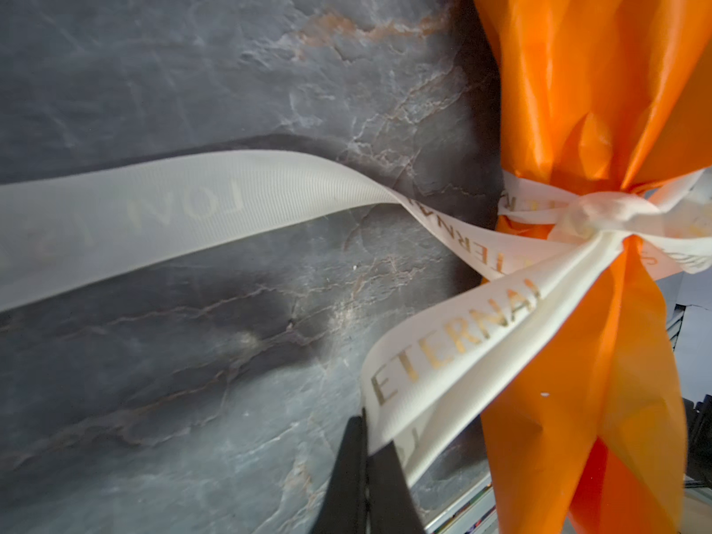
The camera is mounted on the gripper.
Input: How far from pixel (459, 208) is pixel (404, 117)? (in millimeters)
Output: Around 54 millimeters
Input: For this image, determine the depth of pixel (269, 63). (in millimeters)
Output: Around 93 millimeters
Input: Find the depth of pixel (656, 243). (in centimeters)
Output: Around 11.7 centimeters
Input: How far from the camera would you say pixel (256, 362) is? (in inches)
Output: Around 4.4 inches
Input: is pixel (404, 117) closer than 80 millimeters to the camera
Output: No
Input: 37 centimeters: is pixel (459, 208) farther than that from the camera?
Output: No
